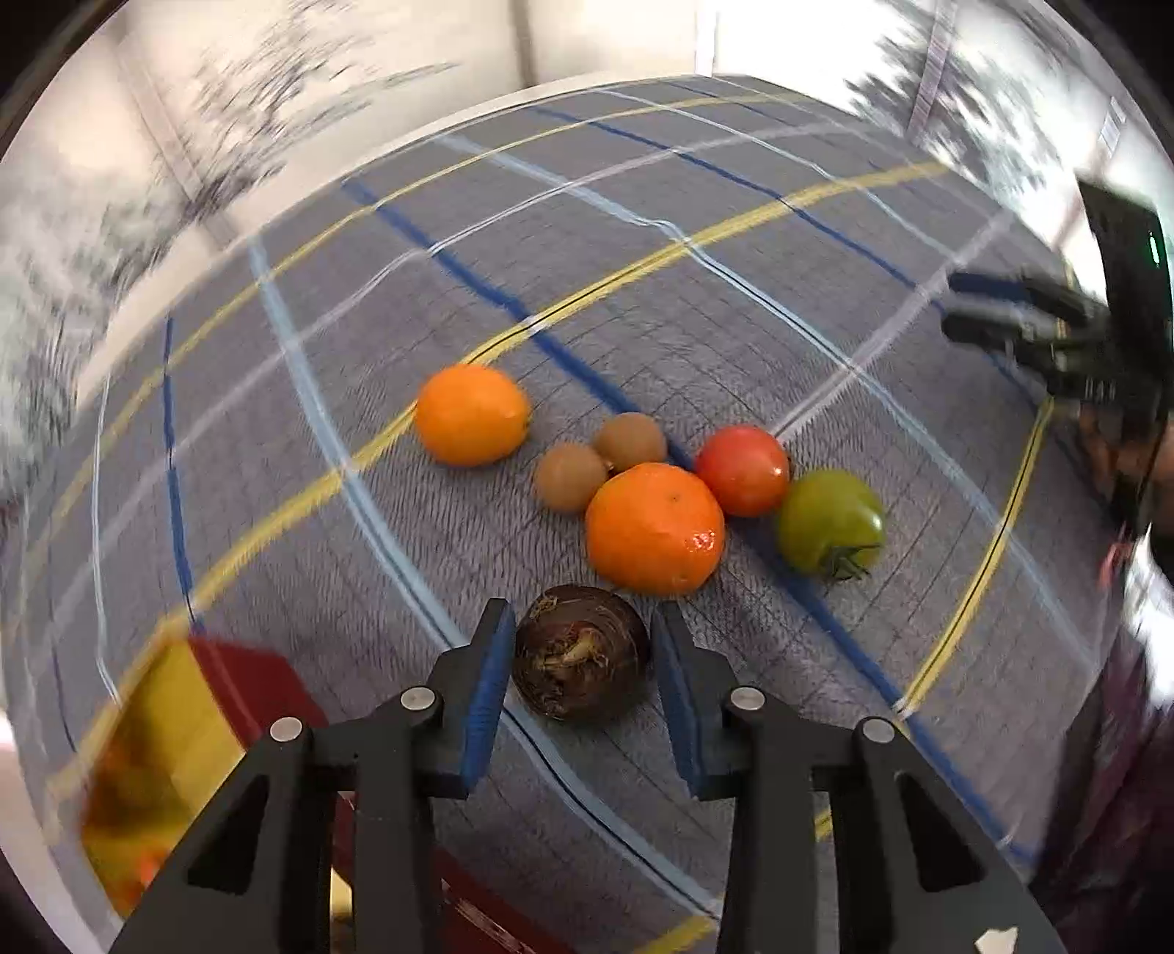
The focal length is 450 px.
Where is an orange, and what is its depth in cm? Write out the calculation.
Location: (654, 521)
Opposite edges: (589, 506), (721, 550)
Span in pixels = sqrt((721 - 589)^2 + (550 - 506)^2) = 139 px
True span ≈ 3.9 cm
Depth = focal length * true span / span in pixels = 450 * 3.9 / 139 = 12.6 cm
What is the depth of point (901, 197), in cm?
25.4
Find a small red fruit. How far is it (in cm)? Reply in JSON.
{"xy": [743, 465], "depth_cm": 13.0}
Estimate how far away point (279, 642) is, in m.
0.140
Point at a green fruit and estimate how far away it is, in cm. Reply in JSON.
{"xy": [829, 514], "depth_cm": 11.8}
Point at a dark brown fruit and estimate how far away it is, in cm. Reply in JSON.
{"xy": [580, 650], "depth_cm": 10.0}
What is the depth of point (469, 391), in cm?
14.2
